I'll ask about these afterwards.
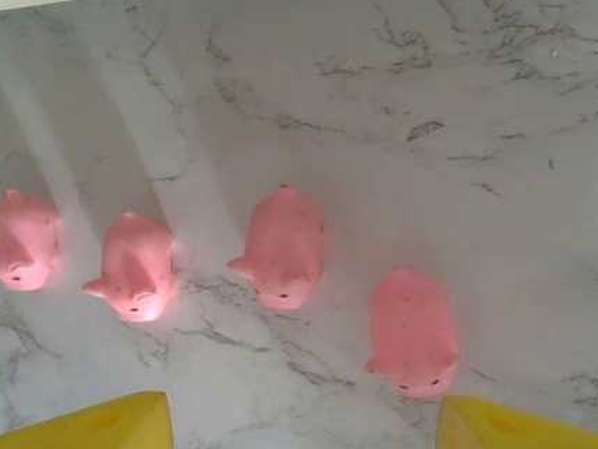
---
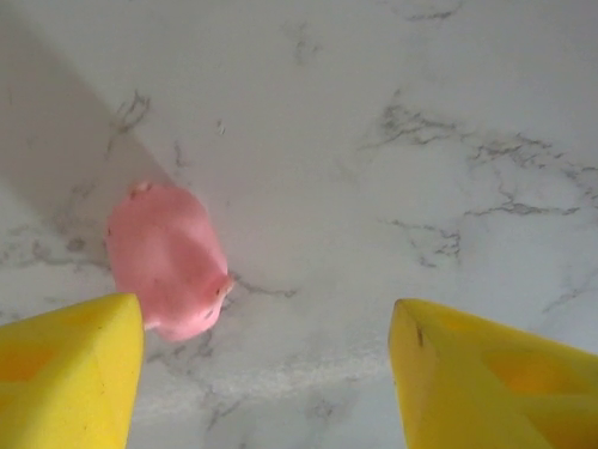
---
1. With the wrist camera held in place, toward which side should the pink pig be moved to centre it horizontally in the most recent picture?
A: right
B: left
A
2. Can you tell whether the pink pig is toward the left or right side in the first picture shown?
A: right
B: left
A
